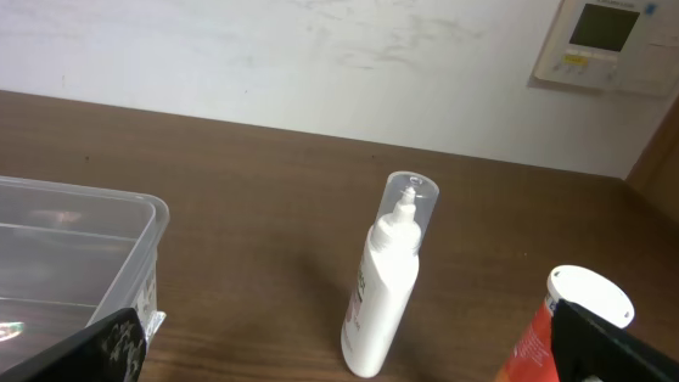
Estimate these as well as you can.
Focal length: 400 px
How big is the gap between the gripper tips and the container at (51, 242)? Approximately 9.7 in.
